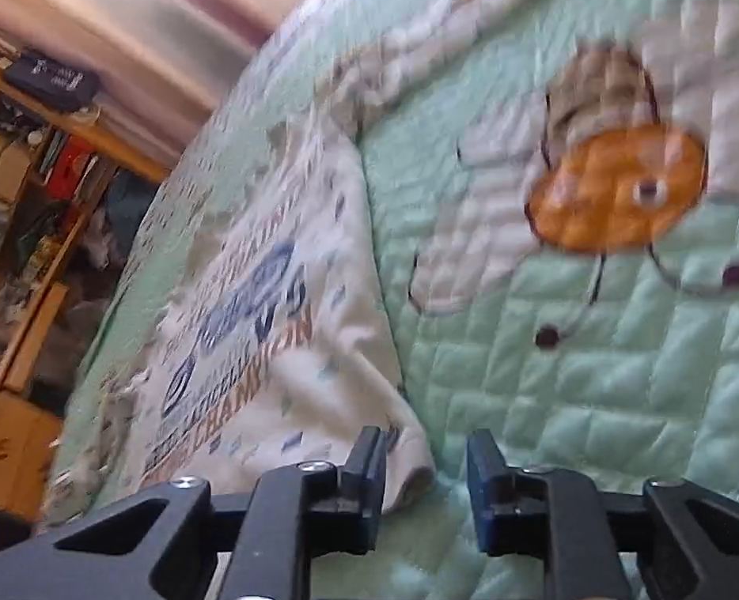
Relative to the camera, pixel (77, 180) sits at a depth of 2.261 m.
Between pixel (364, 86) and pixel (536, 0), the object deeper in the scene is pixel (364, 86).
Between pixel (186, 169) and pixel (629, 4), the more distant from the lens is pixel (186, 169).
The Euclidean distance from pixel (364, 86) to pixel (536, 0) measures 0.173 m.
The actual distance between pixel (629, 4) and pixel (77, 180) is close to 2.478 m.
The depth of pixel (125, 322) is 0.904 m.
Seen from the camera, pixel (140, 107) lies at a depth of 2.369 m.
